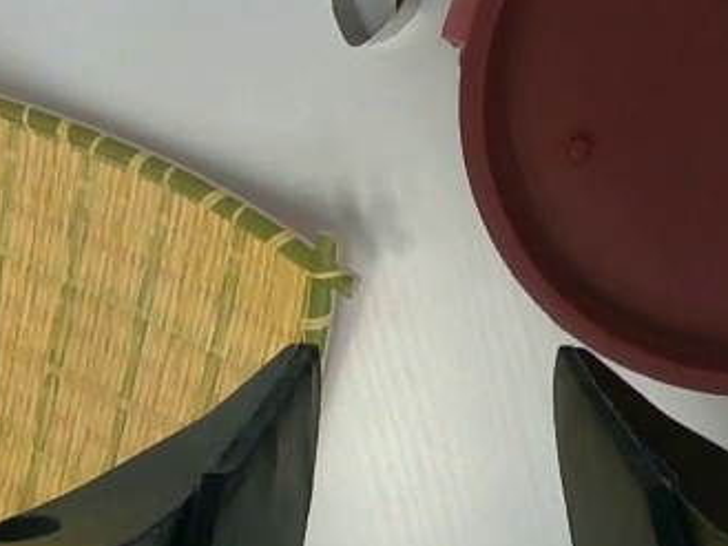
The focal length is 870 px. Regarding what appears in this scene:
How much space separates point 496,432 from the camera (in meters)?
0.315

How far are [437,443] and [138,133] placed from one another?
0.162m

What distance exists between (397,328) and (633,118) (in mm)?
134

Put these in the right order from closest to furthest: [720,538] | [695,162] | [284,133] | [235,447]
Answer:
[720,538], [235,447], [695,162], [284,133]

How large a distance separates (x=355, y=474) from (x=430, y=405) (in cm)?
4.4

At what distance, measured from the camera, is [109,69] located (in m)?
0.332

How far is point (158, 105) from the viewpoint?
32.8 centimetres

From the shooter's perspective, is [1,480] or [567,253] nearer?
[567,253]

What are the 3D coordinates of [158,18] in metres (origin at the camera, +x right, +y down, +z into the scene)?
(-0.074, -0.092, 0.320)

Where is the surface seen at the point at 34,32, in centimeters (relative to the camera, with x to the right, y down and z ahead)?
(-12.5, -9.2, 33.9)

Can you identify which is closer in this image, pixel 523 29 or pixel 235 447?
pixel 235 447

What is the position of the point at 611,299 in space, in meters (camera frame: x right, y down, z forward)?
(0.066, 0.007, 0.224)

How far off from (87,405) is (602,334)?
9.21 inches

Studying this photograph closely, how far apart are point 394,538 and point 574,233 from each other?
170 millimetres

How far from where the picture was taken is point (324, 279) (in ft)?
0.959

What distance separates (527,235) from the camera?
225 millimetres

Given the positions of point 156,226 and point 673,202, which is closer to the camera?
point 673,202

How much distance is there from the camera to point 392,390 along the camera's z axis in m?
0.325

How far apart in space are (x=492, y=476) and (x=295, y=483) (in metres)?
0.204

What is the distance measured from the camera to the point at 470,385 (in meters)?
0.314

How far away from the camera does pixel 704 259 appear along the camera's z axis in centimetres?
21.4

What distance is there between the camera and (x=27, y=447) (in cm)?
38.7

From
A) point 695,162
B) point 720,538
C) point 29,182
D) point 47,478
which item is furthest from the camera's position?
point 47,478
